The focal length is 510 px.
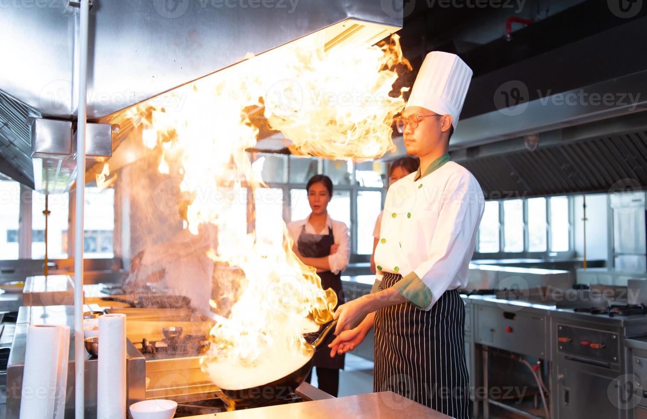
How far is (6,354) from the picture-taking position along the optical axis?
70.9 inches

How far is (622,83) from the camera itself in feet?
8.66

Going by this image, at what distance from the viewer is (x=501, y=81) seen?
10.6ft

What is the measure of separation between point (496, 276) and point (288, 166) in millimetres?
4710

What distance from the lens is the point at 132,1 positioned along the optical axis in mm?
1243

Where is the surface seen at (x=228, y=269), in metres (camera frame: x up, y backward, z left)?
(-0.40, -3.47, 0.64)

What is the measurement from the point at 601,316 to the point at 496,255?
7.81 m

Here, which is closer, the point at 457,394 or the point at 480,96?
the point at 457,394

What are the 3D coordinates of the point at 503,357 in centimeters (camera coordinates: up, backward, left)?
(-125, -437, -153)

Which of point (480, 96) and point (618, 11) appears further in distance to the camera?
point (480, 96)

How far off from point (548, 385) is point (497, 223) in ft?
24.0

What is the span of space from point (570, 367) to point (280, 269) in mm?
2320

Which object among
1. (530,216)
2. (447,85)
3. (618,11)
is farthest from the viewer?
(530,216)

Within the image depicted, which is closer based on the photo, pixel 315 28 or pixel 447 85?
pixel 315 28

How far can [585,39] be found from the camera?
110 inches

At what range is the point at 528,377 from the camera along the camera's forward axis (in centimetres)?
449

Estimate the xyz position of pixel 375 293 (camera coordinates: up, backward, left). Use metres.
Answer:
(-0.28, -1.71, -0.17)

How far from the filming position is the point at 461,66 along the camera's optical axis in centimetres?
205

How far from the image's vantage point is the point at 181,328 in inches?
89.7

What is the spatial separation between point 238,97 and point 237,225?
15.1ft

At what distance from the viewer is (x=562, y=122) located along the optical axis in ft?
10.3

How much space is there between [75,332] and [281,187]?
25.0 ft

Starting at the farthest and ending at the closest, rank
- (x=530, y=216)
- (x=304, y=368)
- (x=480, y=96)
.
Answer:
(x=530, y=216) → (x=480, y=96) → (x=304, y=368)
